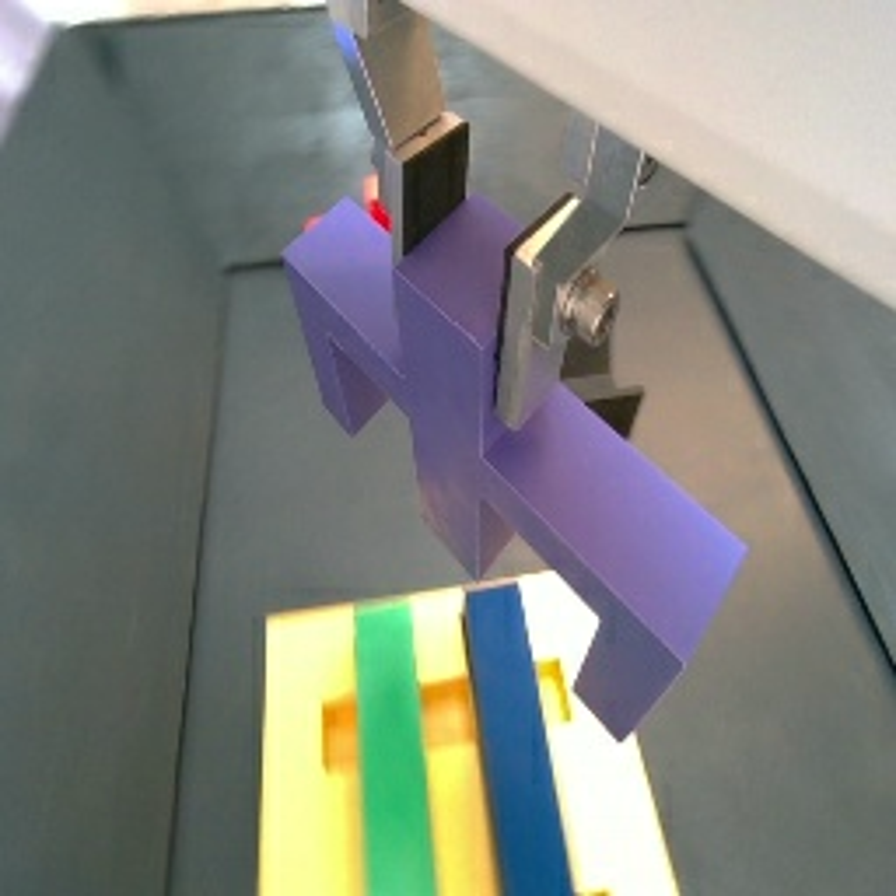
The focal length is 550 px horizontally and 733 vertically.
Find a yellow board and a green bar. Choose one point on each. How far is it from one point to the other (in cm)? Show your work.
Yellow board: at (309, 789), depth ≈ 32.6 cm
Green bar: at (407, 754), depth ≈ 30.8 cm
Offset across the image ≈ 6.4 cm
Depth offset = 32.6 - 30.8 = 1.8 cm
Total distance = √(offset across the image² + depth offset²) = √(6.4² + 1.8²) = 6.6 cm
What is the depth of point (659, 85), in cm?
6.3
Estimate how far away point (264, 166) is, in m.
0.607
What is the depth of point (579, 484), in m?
0.157
